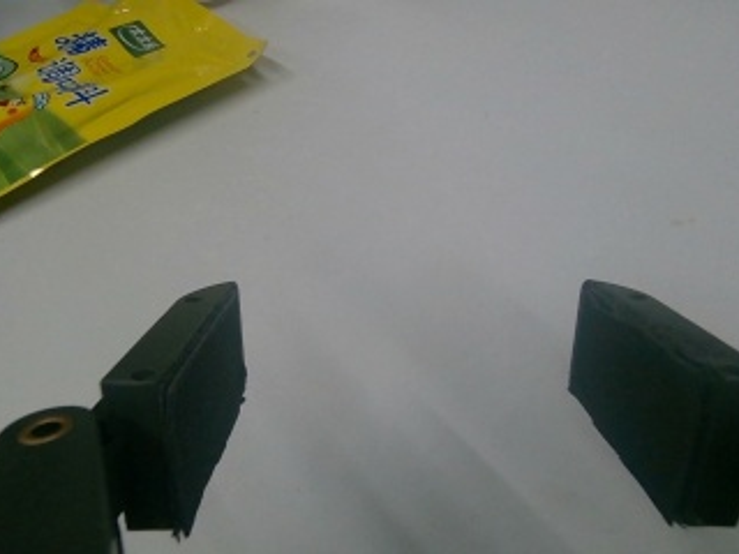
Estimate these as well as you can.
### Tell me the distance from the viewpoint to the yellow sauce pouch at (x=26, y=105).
22.4 centimeters

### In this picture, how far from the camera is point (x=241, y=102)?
24.9 centimeters

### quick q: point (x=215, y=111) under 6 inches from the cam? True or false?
false

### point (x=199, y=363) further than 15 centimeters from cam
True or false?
false

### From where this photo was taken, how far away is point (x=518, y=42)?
26.1 centimeters

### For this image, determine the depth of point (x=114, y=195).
21.3 centimeters

